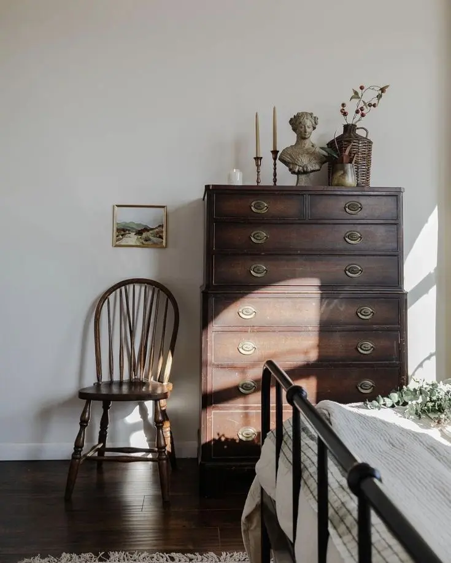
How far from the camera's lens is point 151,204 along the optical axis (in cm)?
313

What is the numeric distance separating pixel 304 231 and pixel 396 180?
963 mm

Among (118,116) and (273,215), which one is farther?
(118,116)

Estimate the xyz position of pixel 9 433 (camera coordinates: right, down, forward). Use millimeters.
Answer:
(-1306, 922, 3068)

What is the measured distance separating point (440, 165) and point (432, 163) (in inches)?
1.9

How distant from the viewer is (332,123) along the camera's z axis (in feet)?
10.5

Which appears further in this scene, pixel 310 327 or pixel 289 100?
pixel 289 100

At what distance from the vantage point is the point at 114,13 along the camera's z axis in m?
3.15

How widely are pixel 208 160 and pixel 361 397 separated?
1.66 meters

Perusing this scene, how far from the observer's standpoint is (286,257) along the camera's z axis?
2.65 meters

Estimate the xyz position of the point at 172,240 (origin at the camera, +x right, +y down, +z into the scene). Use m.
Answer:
(-0.33, -0.26, 3.15)

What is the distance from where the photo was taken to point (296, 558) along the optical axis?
1123 millimetres

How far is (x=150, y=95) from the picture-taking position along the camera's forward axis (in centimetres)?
315

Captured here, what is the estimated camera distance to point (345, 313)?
2.64 meters

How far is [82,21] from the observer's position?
3.14 metres

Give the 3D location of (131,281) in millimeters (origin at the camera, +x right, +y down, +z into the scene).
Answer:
(-567, -2, 3047)

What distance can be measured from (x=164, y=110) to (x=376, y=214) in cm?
145

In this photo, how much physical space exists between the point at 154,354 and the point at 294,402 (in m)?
2.06

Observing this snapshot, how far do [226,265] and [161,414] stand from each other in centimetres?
83

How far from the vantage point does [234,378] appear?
8.46 ft

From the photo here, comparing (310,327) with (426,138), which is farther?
(426,138)
